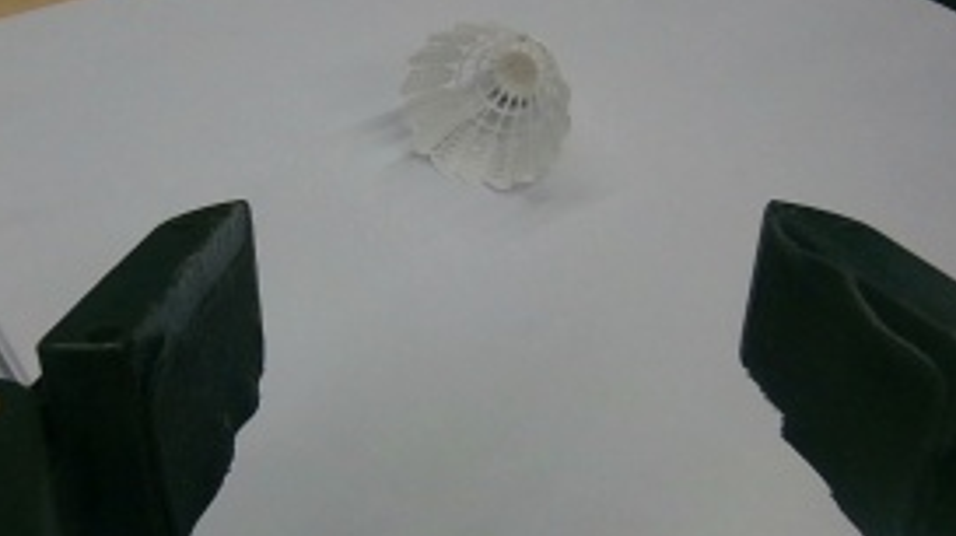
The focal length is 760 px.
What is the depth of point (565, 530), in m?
0.211
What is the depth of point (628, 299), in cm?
27.2
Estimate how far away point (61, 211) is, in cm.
26.2
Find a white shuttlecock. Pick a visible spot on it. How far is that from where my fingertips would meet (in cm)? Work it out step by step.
Where the fingertips would meet: pixel (485, 251), depth ≈ 10.8 cm
White shuttlecock: pixel (485, 92), depth ≈ 28.5 cm
Ahead = object depth - fingertip depth = 28.5 - 10.8 = 17.7 cm
Right of the fingertips ≈ 0.8 cm
Down from the fingertips ≈ -6.7 cm
Total distance = √(ahead² + right² + down²) = √(17.7² + 0.8² + (-6.7)²) = 18.9 cm
